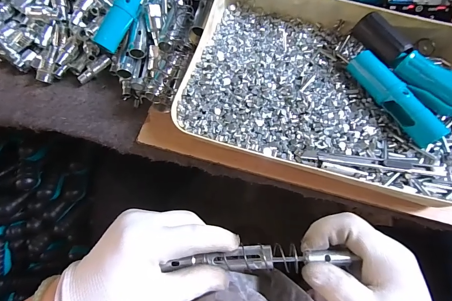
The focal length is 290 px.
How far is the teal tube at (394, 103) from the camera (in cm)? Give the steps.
Edge pixels: (357, 54), (445, 146)
Real size ≈ 13.8 cm
Apparent size = √((445 − 357)² + (146 − 54)²) = 127 px
Depth = focal length × real size / apparent size = 290 × 13.8 / 127 = 31.5 cm
